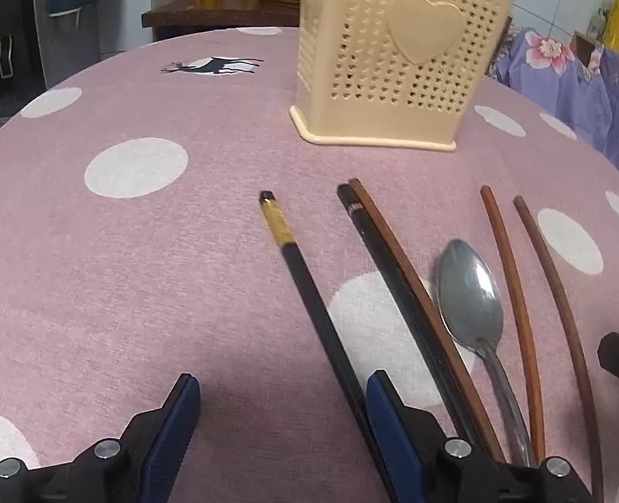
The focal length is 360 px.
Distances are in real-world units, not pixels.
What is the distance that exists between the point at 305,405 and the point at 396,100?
0.208 meters

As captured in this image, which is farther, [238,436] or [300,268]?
[300,268]

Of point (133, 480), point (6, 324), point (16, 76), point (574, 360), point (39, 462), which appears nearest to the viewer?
point (133, 480)

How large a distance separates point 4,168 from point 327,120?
0.813ft

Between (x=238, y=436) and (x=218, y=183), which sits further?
(x=218, y=183)

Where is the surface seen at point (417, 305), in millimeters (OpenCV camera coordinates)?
(49, 24, 156)

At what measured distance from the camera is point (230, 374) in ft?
0.417

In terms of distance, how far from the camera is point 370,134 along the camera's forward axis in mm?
253

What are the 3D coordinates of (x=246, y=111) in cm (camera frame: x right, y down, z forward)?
(-4.8, -11.3, 27.2)

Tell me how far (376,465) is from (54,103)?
0.398m

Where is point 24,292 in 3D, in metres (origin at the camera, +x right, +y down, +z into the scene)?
(-0.138, 0.017, 0.134)

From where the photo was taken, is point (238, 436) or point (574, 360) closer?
point (238, 436)

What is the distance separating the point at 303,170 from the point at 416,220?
0.076m

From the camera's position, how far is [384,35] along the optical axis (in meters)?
0.192

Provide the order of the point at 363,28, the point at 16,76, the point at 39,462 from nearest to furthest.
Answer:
the point at 39,462 < the point at 363,28 < the point at 16,76

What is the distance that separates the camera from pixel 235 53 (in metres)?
0.386

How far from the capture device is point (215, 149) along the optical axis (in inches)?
9.00

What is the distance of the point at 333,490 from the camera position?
103 mm

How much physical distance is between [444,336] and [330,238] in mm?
75

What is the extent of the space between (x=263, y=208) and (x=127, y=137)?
0.132 metres

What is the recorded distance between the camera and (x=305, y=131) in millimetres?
248

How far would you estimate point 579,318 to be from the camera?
173 mm

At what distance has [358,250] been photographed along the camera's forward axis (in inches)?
7.11
